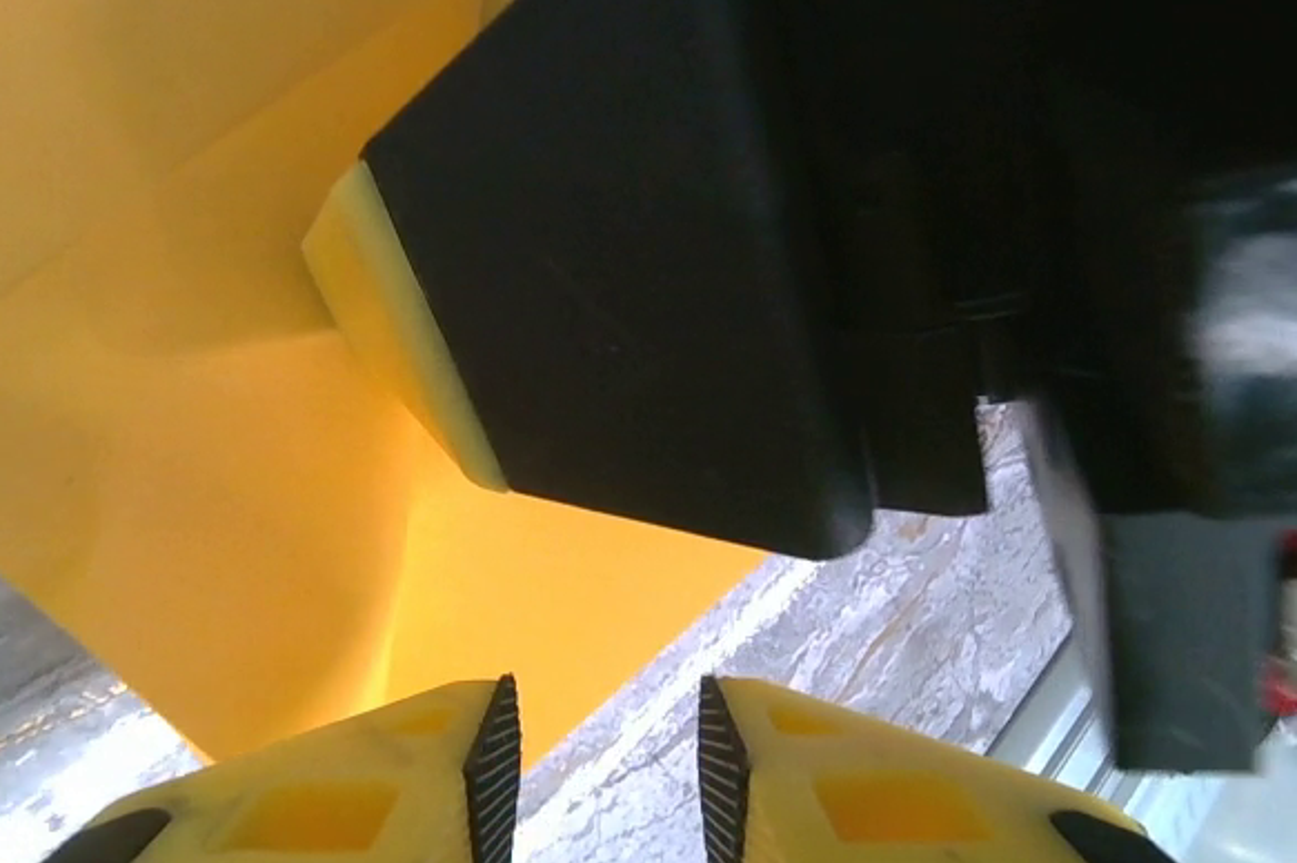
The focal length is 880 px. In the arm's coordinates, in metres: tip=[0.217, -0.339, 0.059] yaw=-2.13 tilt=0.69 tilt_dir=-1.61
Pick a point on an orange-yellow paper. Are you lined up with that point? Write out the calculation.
Orange-yellow paper: at (136, 63)
Spot straight below the gripper: (429, 603)
Gap right in the picture: about -0.036 m
Gap up in the picture: about 0.072 m
Picture right, in the arm's axes = (cos(yaw), sin(yaw)) = (cos(-2.13), sin(-2.13)) = (-0.531, -0.848)
Picture up, in the arm's axes = (-sin(yaw), cos(yaw)) = (0.848, -0.531)
Move = gap right * picture right + gap up * picture up = -0.036 * (-0.531, -0.848) + 0.072 * (0.848, -0.531) = (0.080, -0.008) m
Goal = tip + move = (0.217, -0.339) + (0.080, -0.008) = (0.297, -0.347) m
Length of the move = sqrt(0.080^2 + (-0.008)^2) = 0.080 m
Lined up (within 0.02 m)? 0.080 >= 0.02, so no
